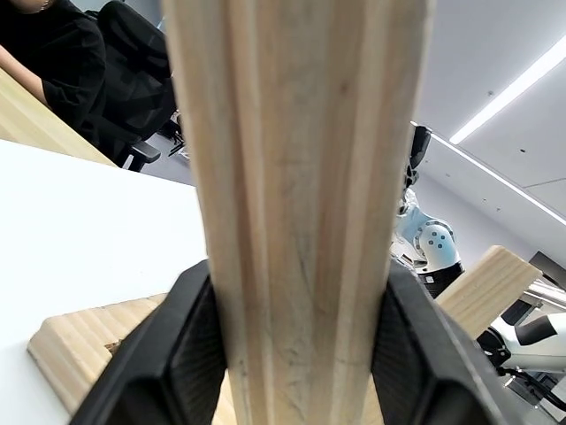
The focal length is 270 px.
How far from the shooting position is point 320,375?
77mm

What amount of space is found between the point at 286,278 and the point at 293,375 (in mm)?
33

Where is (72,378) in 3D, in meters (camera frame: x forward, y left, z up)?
(0.153, 0.126, -0.083)

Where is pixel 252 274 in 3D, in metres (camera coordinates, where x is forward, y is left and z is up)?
(0.065, 0.010, -0.010)

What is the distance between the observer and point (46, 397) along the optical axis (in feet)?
0.501

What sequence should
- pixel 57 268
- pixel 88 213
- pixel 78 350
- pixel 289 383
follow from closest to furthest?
pixel 289 383, pixel 78 350, pixel 57 268, pixel 88 213

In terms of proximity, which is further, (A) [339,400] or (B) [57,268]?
(B) [57,268]

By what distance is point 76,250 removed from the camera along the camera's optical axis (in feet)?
0.883

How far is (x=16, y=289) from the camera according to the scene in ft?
0.641

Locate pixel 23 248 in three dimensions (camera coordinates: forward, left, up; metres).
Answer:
(0.230, 0.232, -0.012)

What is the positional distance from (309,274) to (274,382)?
3.8cm

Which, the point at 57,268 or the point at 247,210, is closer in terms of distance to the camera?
the point at 247,210

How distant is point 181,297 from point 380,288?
4.9 centimetres

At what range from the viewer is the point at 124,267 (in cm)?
29.2

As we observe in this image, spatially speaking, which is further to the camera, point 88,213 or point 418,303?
point 88,213

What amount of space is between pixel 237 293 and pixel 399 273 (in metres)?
0.043

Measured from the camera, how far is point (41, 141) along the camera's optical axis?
1.502 ft

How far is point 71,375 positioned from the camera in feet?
0.504

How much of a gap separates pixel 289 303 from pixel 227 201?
2.9 cm

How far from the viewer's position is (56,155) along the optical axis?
400mm

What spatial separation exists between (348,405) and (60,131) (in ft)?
2.422

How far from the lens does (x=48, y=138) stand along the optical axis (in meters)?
0.485

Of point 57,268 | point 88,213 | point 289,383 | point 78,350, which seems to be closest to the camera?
point 289,383
